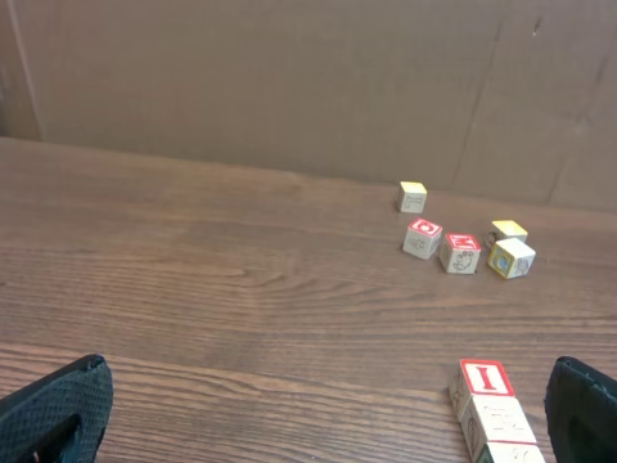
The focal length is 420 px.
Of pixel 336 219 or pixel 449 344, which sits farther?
pixel 336 219

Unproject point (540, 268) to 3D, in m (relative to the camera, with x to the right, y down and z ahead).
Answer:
(0.258, 0.041, 0.452)

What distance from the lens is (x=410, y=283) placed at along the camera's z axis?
408mm

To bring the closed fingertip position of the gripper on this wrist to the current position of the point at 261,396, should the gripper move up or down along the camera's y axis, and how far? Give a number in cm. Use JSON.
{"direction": "down", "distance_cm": 7.8}

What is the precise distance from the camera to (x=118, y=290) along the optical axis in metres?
0.365

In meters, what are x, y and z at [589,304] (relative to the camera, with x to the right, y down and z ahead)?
(0.281, 0.073, 0.403)

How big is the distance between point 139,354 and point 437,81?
0.473 meters

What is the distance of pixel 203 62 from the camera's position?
576mm

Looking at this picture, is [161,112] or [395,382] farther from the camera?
[161,112]

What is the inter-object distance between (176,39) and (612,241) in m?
0.636

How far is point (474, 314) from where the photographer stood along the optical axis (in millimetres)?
375

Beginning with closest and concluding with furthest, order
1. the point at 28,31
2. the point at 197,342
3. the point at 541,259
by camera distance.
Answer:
the point at 197,342
the point at 541,259
the point at 28,31

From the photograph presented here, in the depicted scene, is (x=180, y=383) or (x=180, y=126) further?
(x=180, y=126)

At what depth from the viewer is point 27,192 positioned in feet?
1.644

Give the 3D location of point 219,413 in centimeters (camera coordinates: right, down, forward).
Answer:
(-5.7, 11.7, 27.0)

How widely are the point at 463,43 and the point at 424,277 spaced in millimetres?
309

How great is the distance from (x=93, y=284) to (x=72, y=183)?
8.80 inches

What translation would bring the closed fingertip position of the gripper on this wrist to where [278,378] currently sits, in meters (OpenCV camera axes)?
(-0.024, 0.071, 0.202)

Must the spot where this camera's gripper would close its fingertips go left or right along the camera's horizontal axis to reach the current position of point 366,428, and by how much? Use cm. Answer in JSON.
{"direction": "right", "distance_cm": 3.5}

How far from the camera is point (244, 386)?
289mm

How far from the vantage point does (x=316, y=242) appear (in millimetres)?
460

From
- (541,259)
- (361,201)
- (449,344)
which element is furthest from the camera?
(361,201)

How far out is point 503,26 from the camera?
50.1 centimetres

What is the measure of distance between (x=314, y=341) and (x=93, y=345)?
163mm

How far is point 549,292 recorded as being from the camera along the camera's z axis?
415 millimetres

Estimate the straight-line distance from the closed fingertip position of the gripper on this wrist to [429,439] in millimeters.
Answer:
211

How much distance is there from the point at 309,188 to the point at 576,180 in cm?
38.8
